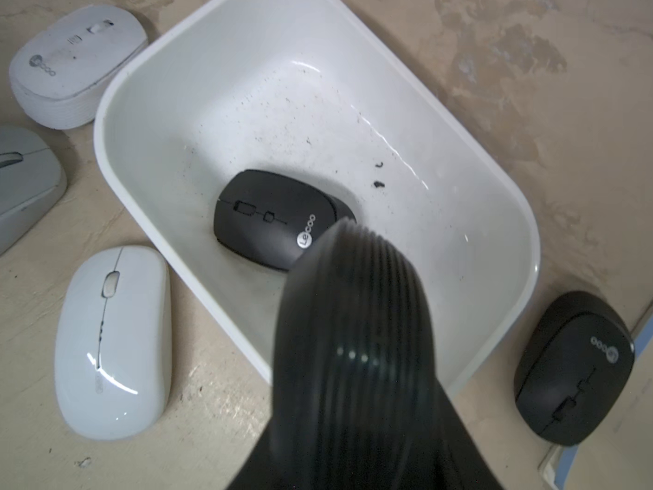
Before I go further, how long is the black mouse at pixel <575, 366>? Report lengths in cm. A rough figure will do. 10
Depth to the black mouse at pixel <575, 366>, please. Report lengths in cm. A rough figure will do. 21
